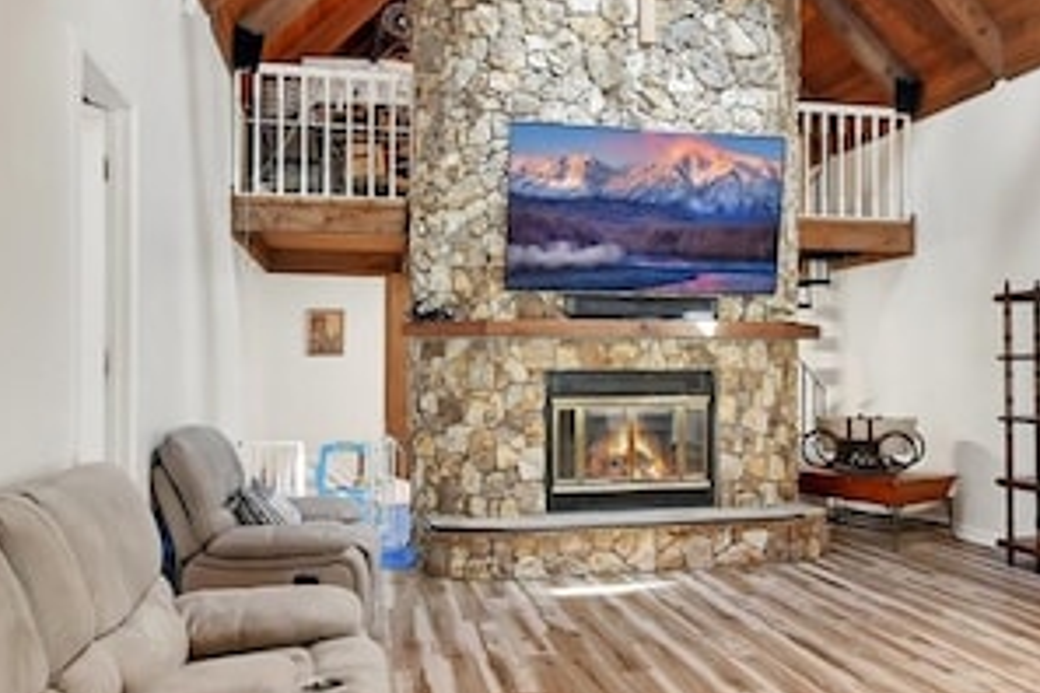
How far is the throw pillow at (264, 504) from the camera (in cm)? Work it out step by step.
Opposite edges: (227, 504), (293, 504)
Physical size: about 28.8 cm
Apparent size = 293 - 227 = 66 px
Focal length: about 1130 px
Depth = focal length * physical size / apparent size = 1130 * 28.8 / 66 = 493.1 cm
